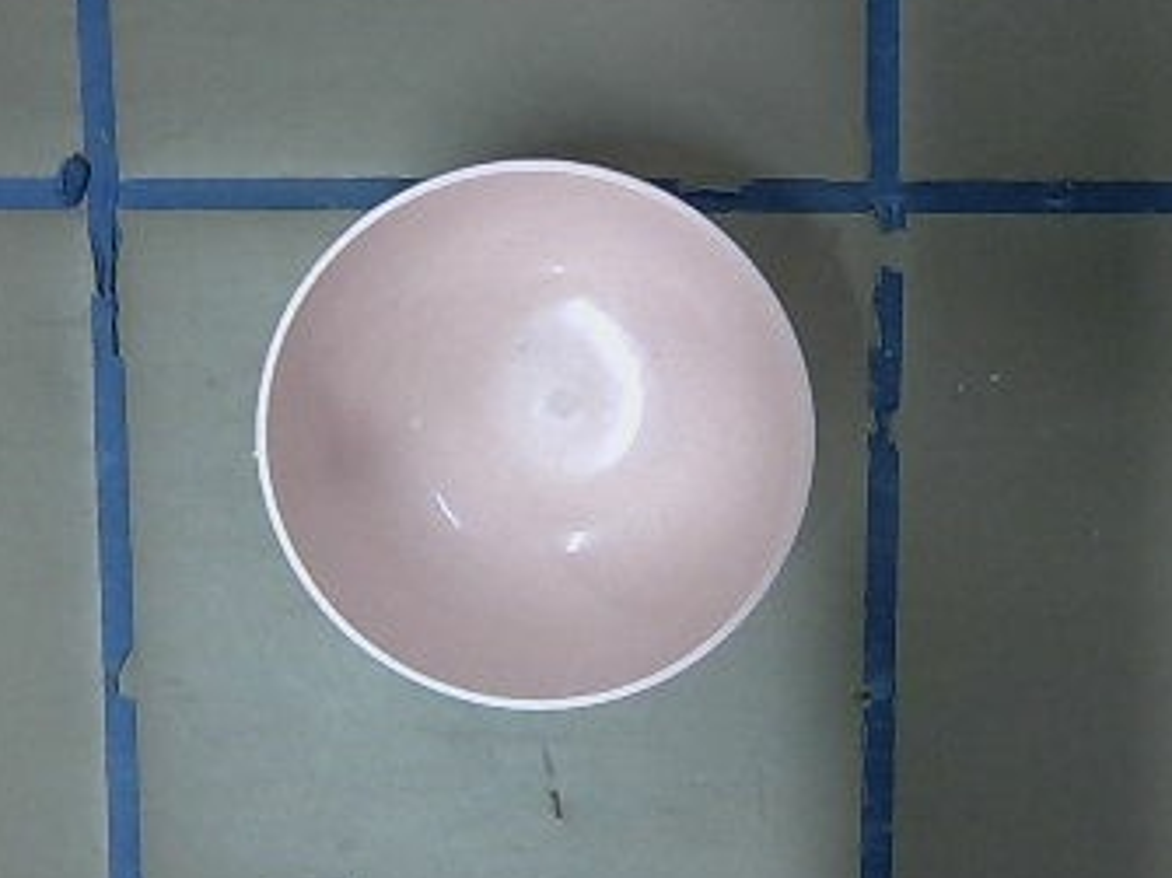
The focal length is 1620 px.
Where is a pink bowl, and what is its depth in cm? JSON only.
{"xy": [540, 418], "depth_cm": 48.6}
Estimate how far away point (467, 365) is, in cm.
48.2
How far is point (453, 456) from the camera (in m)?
0.481
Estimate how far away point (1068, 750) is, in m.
0.510
